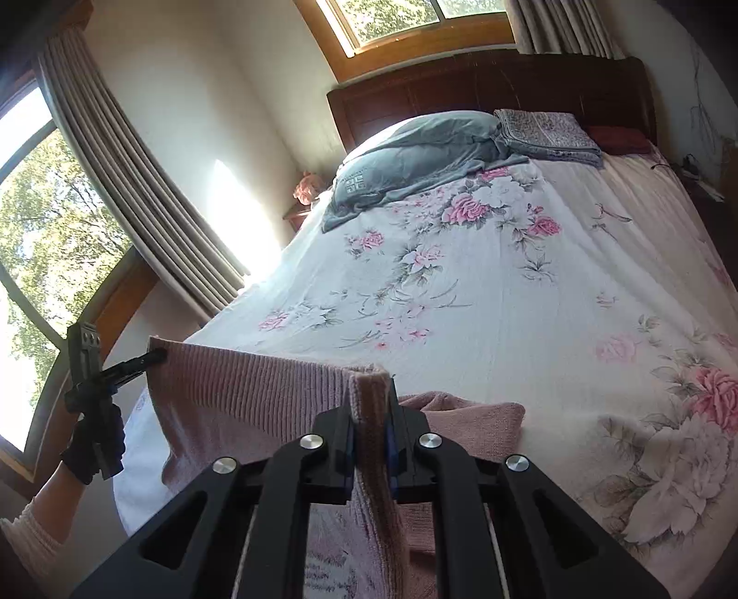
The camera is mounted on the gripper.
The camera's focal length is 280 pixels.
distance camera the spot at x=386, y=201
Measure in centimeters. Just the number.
97.7

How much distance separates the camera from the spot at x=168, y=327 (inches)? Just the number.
44.8

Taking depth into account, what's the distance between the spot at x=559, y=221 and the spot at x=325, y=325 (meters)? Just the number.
0.634

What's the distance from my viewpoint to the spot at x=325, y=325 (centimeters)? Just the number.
61.4

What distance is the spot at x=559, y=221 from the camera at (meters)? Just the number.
0.573

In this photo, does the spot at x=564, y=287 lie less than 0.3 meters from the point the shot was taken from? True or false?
false

